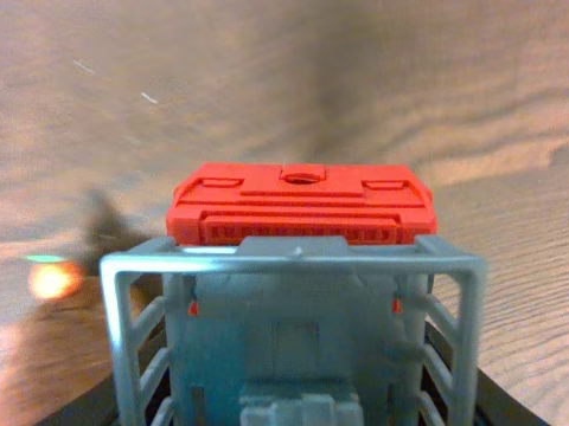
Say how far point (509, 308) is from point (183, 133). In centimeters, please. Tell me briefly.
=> A straight line from point (509, 308) to point (183, 133) would be 25.2 cm long.
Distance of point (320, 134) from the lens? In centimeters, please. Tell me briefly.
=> The estimated depth of point (320, 134) from the camera is 25.7 cm.
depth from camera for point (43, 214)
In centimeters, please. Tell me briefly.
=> Along the camera's viewing axis, point (43, 214) is 25.6 cm out.
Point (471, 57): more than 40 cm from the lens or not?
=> No
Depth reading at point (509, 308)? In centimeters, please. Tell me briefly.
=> The camera is separated from point (509, 308) by 25.9 cm.
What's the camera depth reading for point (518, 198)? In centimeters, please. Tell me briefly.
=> The distance from the camera to point (518, 198) is 25.9 cm.
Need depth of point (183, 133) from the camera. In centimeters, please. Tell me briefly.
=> From the viewpoint of this photo, point (183, 133) is 25.6 cm away.
